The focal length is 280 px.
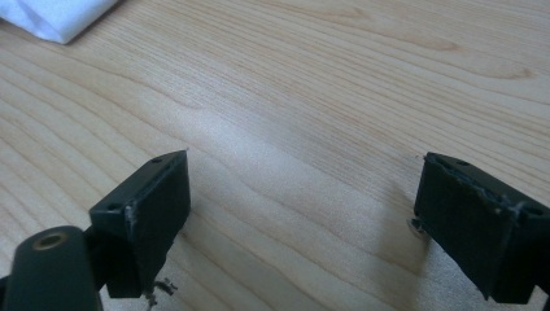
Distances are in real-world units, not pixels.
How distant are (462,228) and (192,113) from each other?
103 millimetres

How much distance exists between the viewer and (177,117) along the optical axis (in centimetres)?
12.0

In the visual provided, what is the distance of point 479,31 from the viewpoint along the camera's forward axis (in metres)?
0.144

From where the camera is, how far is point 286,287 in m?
0.089

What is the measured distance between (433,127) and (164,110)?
0.376 ft

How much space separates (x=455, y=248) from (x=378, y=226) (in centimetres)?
2.8

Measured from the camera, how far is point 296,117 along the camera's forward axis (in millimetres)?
120

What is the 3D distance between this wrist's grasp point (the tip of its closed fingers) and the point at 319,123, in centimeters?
2.3

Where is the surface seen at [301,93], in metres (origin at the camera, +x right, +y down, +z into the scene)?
(0.012, -0.027, 0.126)

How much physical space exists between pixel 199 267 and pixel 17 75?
0.128 metres

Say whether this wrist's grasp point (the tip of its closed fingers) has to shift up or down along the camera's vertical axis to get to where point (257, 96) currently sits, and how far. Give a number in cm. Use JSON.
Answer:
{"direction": "up", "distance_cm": 3.3}

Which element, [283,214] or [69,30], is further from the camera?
[69,30]

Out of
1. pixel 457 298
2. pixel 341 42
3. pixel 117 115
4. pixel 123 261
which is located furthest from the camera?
pixel 341 42

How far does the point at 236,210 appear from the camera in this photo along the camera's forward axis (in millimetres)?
101

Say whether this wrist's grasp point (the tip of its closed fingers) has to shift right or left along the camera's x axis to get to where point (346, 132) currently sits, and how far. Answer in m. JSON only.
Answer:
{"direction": "right", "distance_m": 0.021}

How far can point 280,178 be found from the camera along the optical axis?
106mm

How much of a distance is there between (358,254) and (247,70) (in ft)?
0.301

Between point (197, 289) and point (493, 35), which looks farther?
point (493, 35)

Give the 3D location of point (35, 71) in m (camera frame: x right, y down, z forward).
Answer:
(-0.113, -0.040, 0.133)

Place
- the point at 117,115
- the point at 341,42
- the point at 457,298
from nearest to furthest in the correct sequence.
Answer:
the point at 457,298 → the point at 117,115 → the point at 341,42

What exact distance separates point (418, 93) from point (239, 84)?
8.0 cm

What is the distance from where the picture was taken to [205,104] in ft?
0.403

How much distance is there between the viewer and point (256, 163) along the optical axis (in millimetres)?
109

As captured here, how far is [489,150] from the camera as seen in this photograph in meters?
0.112

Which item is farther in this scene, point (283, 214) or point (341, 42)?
point (341, 42)

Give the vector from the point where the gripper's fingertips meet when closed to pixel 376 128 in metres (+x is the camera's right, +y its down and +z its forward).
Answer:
(0.033, -0.017, 0.004)

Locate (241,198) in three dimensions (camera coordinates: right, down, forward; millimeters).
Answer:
(-12, 16, 103)
